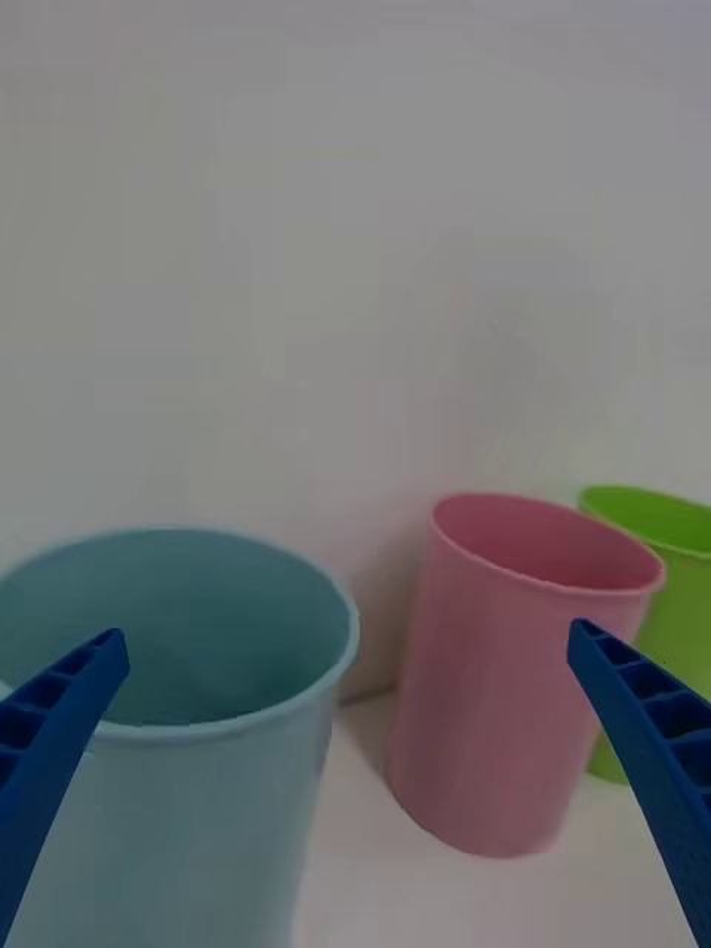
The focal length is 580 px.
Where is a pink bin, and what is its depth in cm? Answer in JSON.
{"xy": [505, 680], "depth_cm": 36.7}
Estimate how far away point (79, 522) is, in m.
0.368
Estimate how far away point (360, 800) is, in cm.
44.3
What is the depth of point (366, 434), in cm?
44.7
